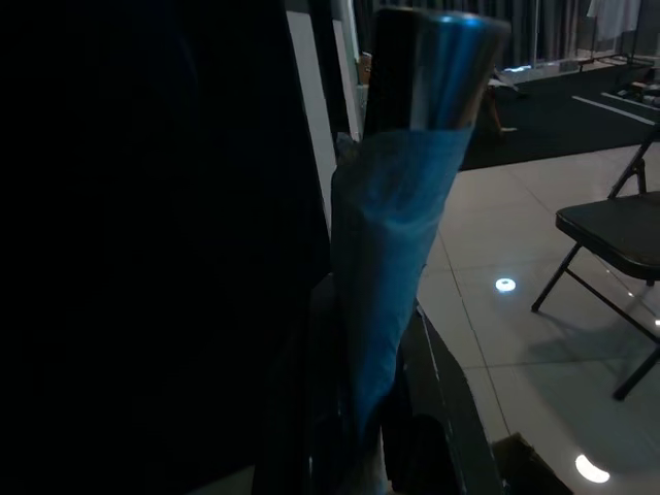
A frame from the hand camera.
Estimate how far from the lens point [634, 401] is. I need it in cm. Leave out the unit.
97.8
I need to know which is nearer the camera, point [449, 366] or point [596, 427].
point [449, 366]
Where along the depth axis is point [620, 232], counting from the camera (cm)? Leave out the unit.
101.0
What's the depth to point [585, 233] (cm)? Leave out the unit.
104.2
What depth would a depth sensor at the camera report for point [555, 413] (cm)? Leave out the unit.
100.1
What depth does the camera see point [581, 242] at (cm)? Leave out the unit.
105.9
